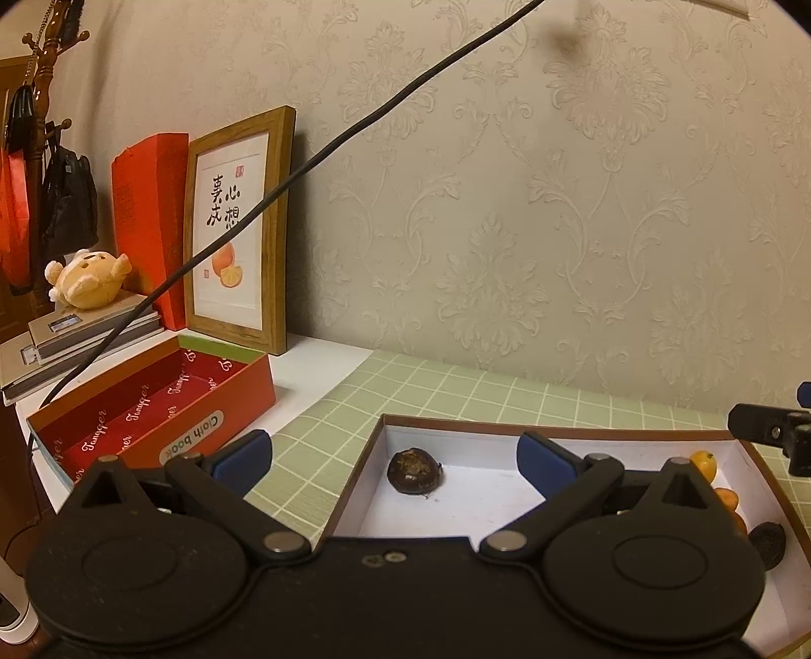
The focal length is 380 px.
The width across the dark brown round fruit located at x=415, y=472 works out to 4 cm.
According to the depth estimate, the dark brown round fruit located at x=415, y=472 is 27 cm from the camera.
